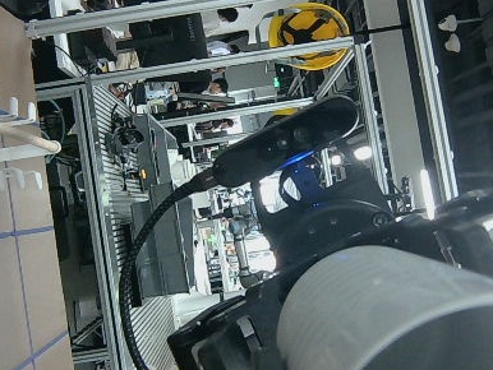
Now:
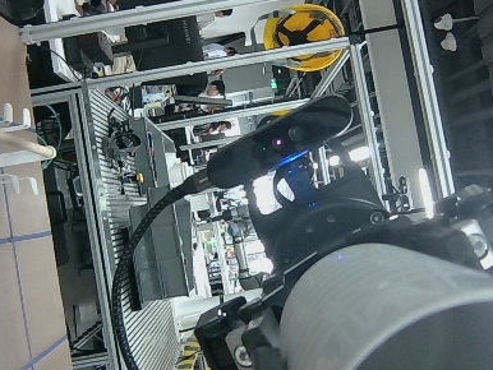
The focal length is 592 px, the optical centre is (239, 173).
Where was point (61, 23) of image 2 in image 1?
[67, 18]
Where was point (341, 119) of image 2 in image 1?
[348, 118]
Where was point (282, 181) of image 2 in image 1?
[289, 181]
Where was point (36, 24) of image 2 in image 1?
[41, 19]
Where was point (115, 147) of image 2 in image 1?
[118, 143]
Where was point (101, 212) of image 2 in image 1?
[103, 208]
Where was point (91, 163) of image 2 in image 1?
[93, 159]
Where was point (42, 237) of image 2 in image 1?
[45, 232]
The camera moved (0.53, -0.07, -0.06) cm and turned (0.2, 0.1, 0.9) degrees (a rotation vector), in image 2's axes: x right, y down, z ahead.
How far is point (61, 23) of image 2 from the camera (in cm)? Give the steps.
Same point in image 1: (67, 18)
Lens distortion: small
With the camera's turn undone = (67, 18) rotated by (-0.2, -0.1, -0.9) degrees = (64, 23)
Shift in x = 64 − 61 = 3 px, too small to triangulate
Depth ≈ 135.0 cm
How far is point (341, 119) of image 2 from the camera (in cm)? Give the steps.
Same point in image 1: (348, 118)
Lens distortion: small
With the camera's turn undone = (348, 118) rotated by (-0.2, -0.1, -0.9) degrees = (346, 118)
Shift in x = 346 − 341 = 5 px, too small to triangulate
Depth ≈ 31.9 cm
